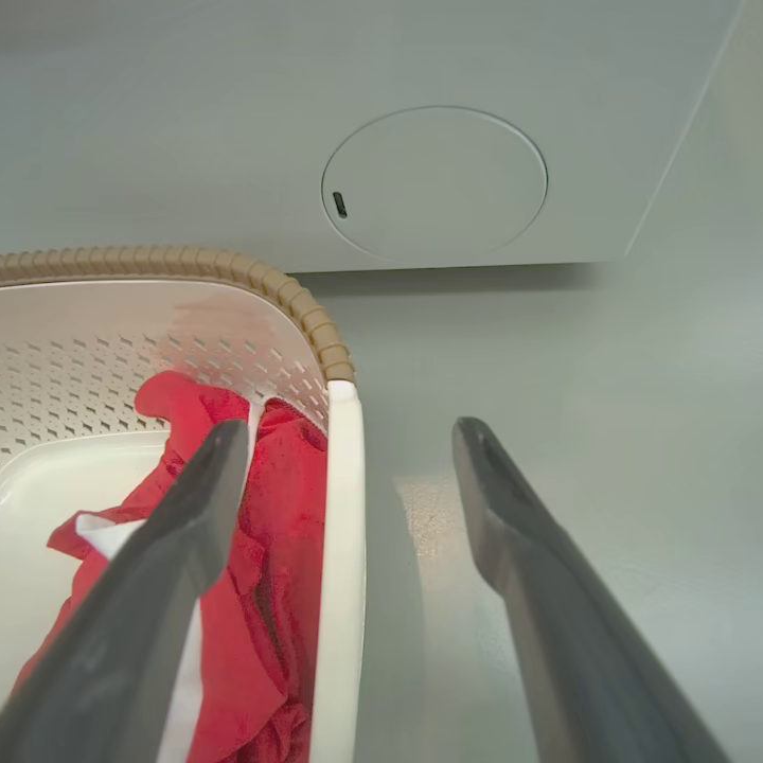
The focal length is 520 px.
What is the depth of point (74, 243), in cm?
29.0
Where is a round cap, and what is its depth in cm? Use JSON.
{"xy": [432, 182], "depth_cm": 24.9}
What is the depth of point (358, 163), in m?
0.24
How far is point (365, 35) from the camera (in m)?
0.19
